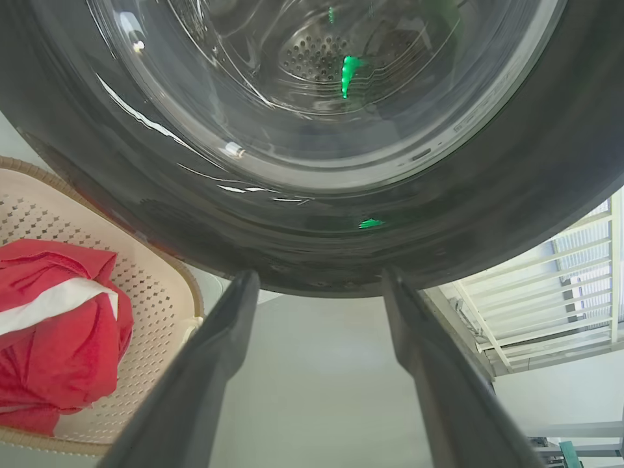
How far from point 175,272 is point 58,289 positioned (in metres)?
0.16

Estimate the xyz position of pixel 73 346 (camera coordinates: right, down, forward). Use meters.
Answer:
(-0.253, 0.119, 0.327)

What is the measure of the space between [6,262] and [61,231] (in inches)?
4.38

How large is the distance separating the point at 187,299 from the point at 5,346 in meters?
0.20

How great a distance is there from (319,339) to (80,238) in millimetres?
680

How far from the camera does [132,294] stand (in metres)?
0.47

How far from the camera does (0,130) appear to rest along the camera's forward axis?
0.38m

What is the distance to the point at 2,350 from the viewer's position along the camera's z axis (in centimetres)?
30.0

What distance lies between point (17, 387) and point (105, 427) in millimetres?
97

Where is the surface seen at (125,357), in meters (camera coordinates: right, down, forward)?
(-0.271, 0.180, 0.451)

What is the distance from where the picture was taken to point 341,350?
99.2cm

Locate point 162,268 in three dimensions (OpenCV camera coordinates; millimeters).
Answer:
(-207, 49, 440)

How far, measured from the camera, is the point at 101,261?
1.084 ft

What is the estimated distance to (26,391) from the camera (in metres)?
0.30

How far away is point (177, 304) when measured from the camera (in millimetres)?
457

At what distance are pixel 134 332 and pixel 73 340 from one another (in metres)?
0.16

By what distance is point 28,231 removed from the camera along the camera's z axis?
388 mm

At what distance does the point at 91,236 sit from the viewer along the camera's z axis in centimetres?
40.9
